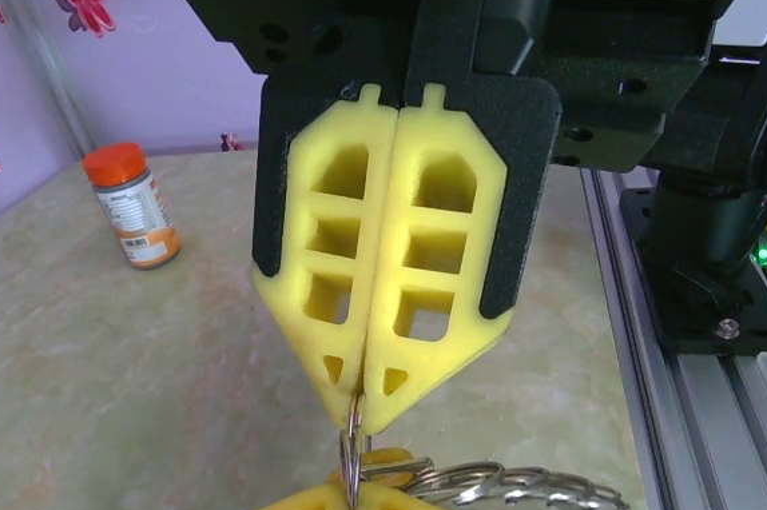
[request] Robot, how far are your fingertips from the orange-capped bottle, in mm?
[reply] 433 mm
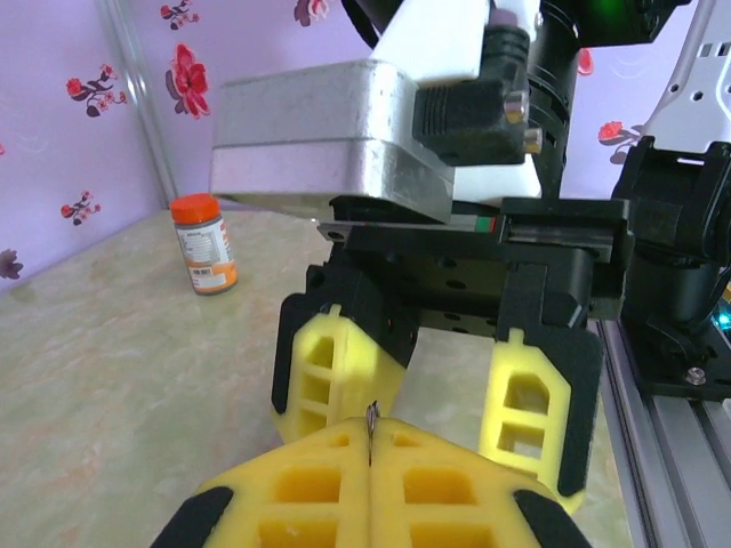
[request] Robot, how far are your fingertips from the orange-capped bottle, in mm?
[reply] 437 mm
